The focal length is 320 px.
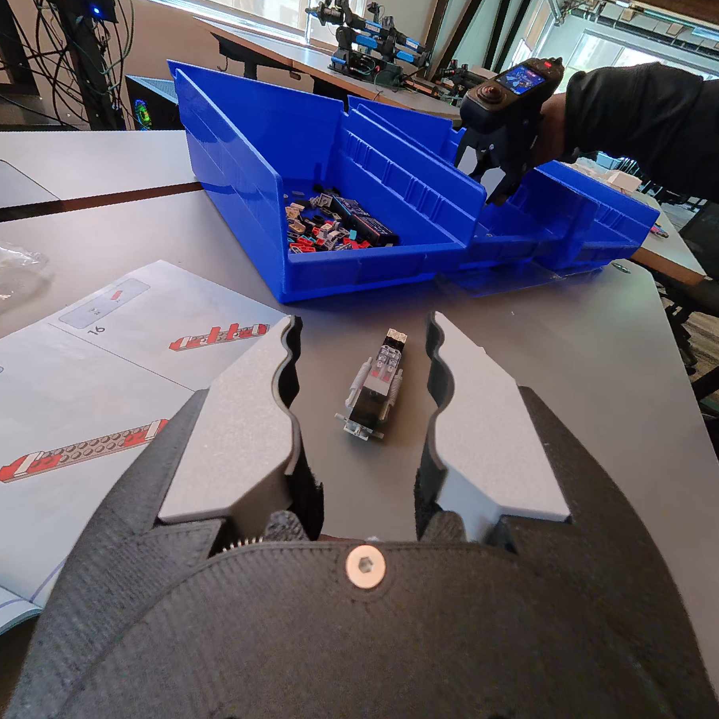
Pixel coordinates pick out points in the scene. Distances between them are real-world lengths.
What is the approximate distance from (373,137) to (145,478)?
447 millimetres

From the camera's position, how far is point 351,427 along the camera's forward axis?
0.634 ft

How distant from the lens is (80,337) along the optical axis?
0.199 metres

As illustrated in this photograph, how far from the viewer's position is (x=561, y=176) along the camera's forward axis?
0.603 meters

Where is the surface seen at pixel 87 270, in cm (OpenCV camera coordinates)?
(-20.0, -6.6, 23.8)

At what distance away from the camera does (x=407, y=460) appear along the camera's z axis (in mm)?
200

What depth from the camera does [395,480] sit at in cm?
18.9

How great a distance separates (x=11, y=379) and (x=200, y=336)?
9.2 cm

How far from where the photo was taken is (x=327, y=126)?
17.17 inches

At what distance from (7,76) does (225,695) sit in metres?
2.338

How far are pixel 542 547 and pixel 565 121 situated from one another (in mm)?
482

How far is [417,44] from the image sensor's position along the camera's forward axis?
6.773 ft

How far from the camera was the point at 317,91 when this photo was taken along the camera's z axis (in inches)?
69.75

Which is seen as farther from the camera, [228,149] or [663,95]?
[663,95]

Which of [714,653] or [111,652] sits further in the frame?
[714,653]

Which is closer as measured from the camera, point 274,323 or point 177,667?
point 177,667

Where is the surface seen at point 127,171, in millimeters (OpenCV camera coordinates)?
(-258, -209, 355)

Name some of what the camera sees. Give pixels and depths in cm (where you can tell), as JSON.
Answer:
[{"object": "open instruction booklet", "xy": [87, 382], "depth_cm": 18.0}, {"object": "dark table", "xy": [541, 362], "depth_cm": 31.0}, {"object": "clear plastic bag", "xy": [8, 267]}]
